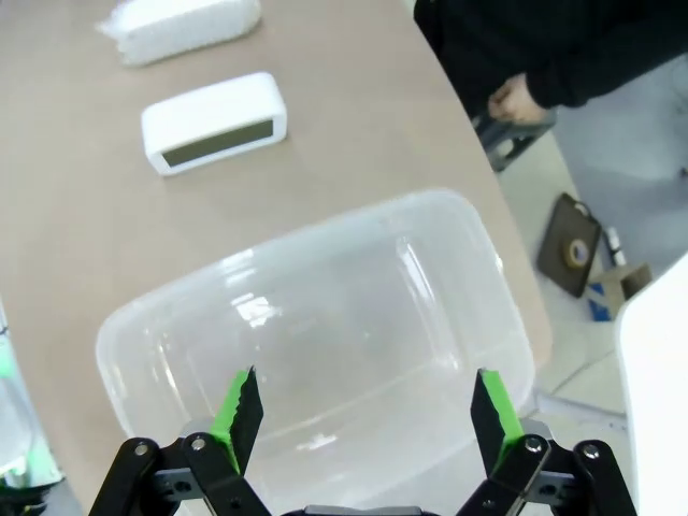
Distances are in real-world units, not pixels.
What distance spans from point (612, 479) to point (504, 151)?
4.989 feet

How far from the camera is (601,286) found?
1.391 m

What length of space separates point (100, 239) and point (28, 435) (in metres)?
0.369

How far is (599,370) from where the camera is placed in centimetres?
146.0

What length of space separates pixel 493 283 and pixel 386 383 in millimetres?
151

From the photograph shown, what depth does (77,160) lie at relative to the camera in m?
0.350

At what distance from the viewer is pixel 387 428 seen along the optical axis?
37.1cm

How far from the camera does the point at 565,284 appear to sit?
1433 millimetres

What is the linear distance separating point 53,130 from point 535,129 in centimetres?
120.4

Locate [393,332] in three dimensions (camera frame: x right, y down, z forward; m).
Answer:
(0.050, 0.068, 0.391)

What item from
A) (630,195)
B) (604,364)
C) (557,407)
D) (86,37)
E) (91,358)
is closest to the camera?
(91,358)

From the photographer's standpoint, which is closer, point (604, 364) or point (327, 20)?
point (327, 20)

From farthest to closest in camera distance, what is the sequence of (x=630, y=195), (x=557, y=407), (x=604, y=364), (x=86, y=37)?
(x=630, y=195) > (x=604, y=364) > (x=557, y=407) > (x=86, y=37)

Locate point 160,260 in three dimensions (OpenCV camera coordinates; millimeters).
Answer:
(-183, -5, 358)

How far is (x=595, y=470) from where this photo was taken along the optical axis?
0.072 m

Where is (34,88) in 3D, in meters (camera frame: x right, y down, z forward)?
(-0.398, -0.227, 0.346)

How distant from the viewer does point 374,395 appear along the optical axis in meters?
0.380

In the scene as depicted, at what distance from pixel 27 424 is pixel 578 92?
0.953 meters

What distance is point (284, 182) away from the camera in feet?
1.277

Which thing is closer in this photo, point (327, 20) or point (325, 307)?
point (325, 307)

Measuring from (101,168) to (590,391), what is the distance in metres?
1.876

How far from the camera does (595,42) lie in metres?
0.390

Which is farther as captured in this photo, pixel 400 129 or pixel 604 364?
pixel 604 364
